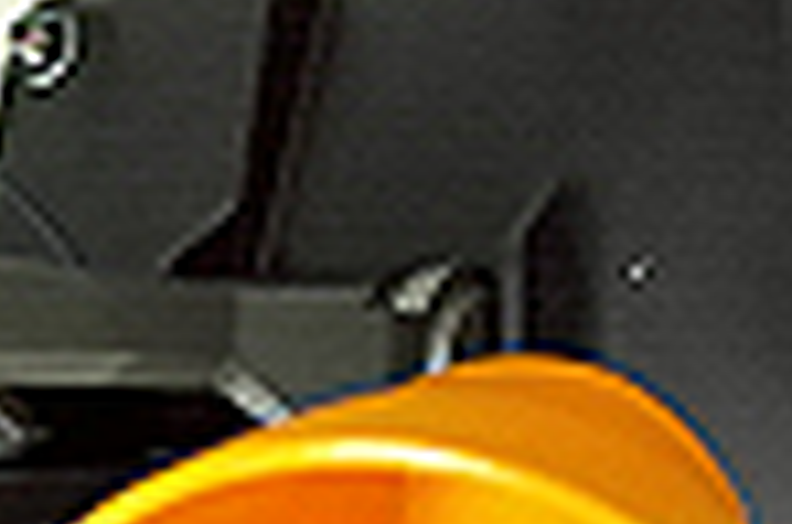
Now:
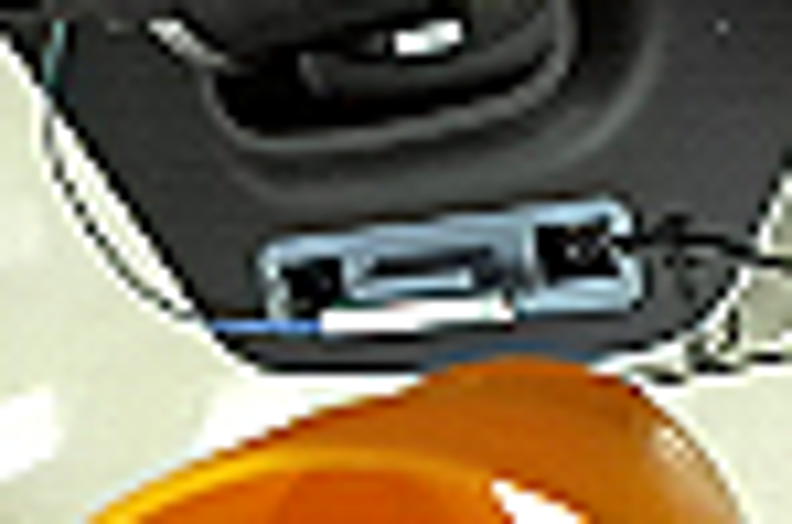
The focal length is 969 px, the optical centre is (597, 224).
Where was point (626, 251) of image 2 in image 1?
out of view
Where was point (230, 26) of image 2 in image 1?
hidden
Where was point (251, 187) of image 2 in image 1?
out of view
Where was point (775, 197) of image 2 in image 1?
out of view
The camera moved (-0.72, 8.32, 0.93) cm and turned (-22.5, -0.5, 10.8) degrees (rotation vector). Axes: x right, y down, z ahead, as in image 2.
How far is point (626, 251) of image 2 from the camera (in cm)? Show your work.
In image 1: out of view, so can't triangulate
Depth ≈ 44.8 cm
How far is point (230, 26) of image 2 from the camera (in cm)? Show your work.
In image 1: hidden, so can't triangulate
Depth ≈ 44.6 cm
